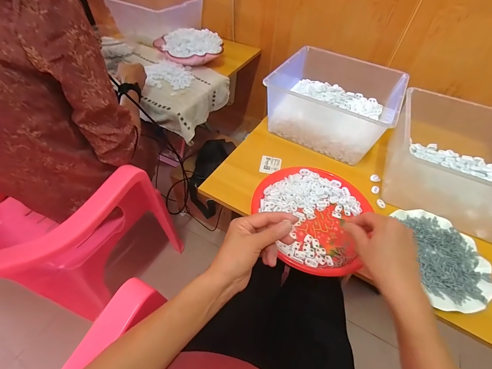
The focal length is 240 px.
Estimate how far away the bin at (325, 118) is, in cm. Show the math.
Opposite edges: (262, 82), (397, 120)
Physical size ≈ 38.7 cm
Size in pixels = √((397 - 262)² + (120 - 82)²) = 140 px
Distance = focal length × physical size / size in pixels = 240 × 38.7 / 140 = 66.3 cm
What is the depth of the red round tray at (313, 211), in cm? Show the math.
Opposite edges: (250, 211), (372, 211)
Physical size ≈ 24.4 cm
Size in pixels = 372 - 250 = 122 px
Distance = focal length × physical size / size in pixels = 240 × 24.4 / 122 = 48.0 cm
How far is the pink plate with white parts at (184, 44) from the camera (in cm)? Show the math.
Opposite edges: (153, 44), (223, 44)
Physical size ≈ 26.2 cm
Size in pixels = 223 - 153 = 70 px
Distance = focal length × physical size / size in pixels = 240 × 26.2 / 70 = 89.8 cm
